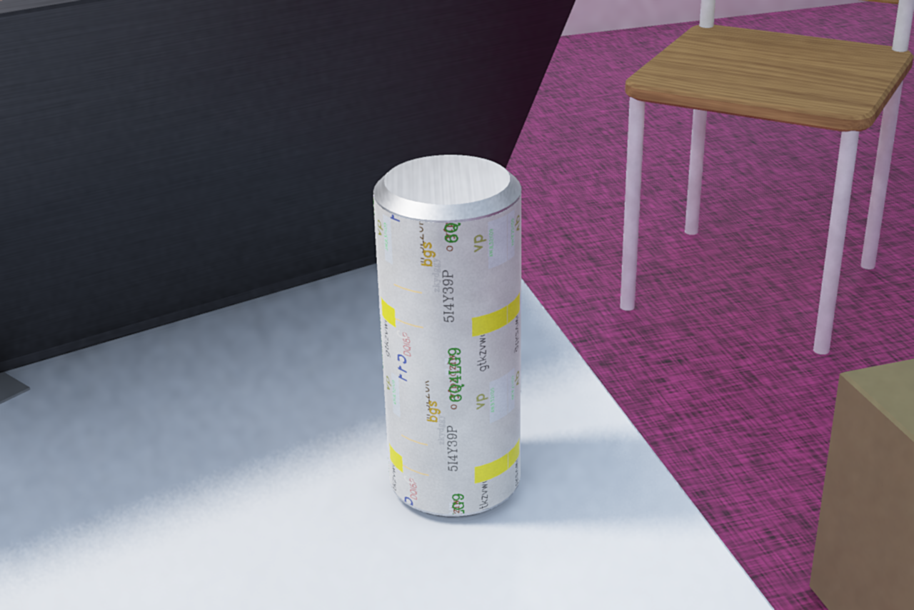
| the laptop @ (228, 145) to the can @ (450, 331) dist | 15.5 cm |
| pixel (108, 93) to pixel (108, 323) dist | 16.0 cm |
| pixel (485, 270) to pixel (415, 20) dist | 14.8 cm |
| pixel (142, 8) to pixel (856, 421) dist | 132.5 cm |
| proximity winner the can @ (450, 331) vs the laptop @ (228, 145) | the can |
